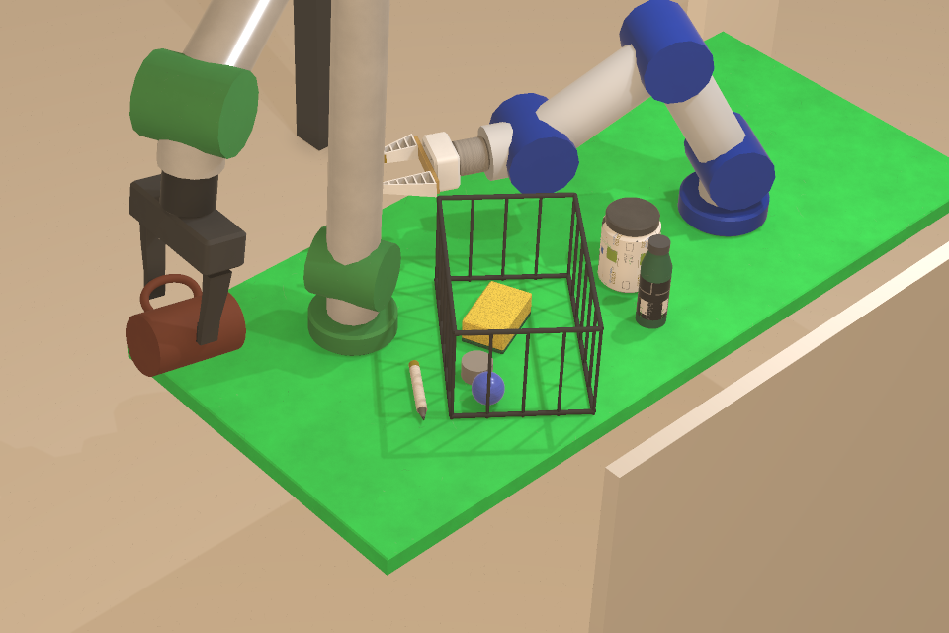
The sponge located at column 497, row 315 lies at roughly 2.89 metres from the camera.
The vector from the mug located at column 177, row 330 to the jar located at column 626, row 241 has a length of 0.83 metres.
The distance between the lens and the bottle located at column 654, row 284 is 2.88 metres.
The mug located at column 177, row 330 lies at roughly 2.29 metres from the camera.
As for the spot at pixel column 875, row 156 and the spot at pixel column 865, row 614, the farther away is the spot at pixel column 875, row 156.
Between the sponge located at column 497, row 315 and the bottle located at column 654, row 284, the distance is 0.22 metres.
In this photo, of the spot at pixel column 746, row 406 and the spot at pixel column 615, row 85, the more distant one is the spot at pixel column 615, row 85.
The distance between the camera and the jar located at column 626, row 241 comes out to 2.93 metres.
